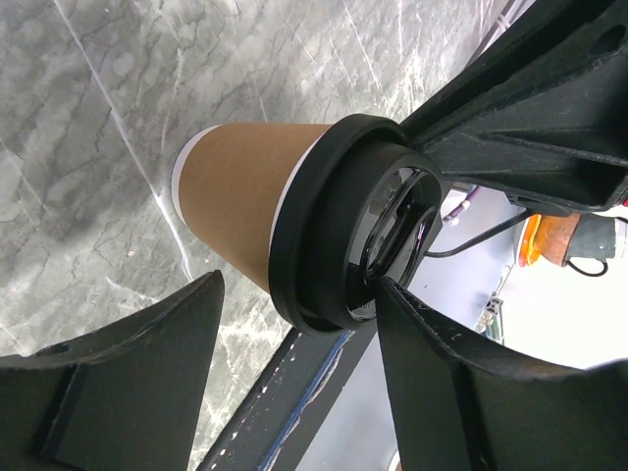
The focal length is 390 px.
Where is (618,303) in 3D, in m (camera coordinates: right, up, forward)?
(0.591, -0.127, 0.733)

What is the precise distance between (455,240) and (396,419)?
41.9cm

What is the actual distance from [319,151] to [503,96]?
64 mm

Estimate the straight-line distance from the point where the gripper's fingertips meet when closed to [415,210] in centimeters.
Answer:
5.5

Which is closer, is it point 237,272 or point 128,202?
point 128,202

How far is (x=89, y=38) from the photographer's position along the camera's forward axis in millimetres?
144

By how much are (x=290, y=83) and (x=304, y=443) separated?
0.314 m

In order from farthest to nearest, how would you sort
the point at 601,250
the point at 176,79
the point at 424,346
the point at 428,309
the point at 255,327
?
1. the point at 601,250
2. the point at 255,327
3. the point at 176,79
4. the point at 428,309
5. the point at 424,346

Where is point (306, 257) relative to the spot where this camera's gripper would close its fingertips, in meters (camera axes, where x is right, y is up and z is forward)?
(0.004, 0.011, -0.027)

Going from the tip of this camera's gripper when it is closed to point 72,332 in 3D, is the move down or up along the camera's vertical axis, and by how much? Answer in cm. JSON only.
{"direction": "down", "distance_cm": 2.5}

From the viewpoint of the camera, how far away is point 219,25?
0.180m

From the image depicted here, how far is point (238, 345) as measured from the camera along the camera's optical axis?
10.23 inches

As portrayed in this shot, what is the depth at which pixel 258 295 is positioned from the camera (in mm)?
258

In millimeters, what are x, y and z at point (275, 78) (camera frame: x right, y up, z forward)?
(-21, 89, 212)

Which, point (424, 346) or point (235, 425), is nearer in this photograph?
point (424, 346)

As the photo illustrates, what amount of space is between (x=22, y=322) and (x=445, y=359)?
0.168m

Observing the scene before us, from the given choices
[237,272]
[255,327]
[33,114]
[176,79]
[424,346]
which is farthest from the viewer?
[255,327]

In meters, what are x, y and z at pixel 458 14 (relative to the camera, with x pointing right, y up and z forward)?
(0.129, 0.198, 0.337)

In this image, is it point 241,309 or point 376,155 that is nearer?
point 376,155

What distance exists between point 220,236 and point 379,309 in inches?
2.67

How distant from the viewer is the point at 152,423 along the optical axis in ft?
0.290

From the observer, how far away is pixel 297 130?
146mm

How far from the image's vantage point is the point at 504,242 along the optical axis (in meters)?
0.707

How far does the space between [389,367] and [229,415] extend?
0.196 metres

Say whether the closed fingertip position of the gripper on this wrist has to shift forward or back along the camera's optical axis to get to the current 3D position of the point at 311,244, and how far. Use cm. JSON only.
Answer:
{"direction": "back", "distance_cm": 2.8}

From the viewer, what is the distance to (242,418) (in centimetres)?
28.7

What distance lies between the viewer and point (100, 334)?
8.7 cm
